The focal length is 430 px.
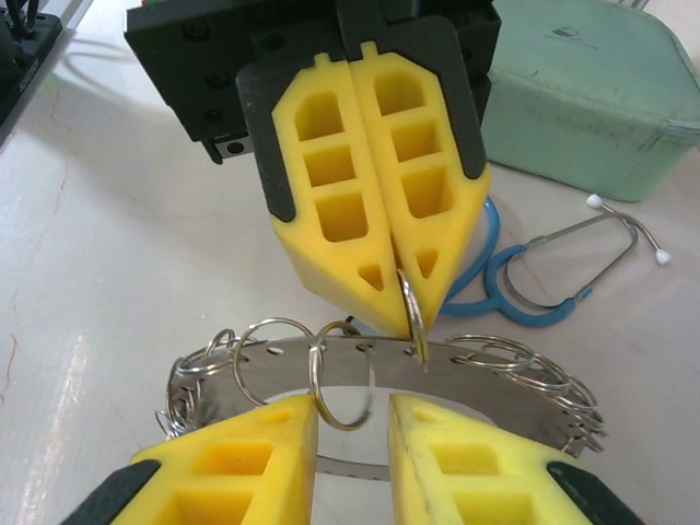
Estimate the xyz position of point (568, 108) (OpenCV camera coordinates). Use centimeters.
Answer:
(18.6, -13.0, 35.9)

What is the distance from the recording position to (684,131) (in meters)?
0.353

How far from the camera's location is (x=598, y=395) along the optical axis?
28.6 cm

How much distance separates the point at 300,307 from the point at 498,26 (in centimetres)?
20.3

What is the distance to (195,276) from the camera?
28.7 centimetres

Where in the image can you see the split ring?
(412, 311)

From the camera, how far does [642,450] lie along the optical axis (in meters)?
0.268

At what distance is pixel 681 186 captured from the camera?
1.481ft

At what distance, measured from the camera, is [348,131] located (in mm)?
96

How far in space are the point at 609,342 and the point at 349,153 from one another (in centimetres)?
30.1

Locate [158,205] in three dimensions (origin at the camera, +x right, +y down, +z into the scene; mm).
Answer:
(-141, -43, 317)

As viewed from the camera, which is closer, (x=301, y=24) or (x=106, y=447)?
(x=301, y=24)

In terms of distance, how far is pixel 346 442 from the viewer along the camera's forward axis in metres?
0.241

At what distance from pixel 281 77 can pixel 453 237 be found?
5.4cm

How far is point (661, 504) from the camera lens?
0.250 metres

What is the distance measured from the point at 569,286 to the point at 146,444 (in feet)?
1.030

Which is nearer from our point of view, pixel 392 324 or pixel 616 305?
pixel 392 324

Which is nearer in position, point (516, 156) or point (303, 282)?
point (303, 282)
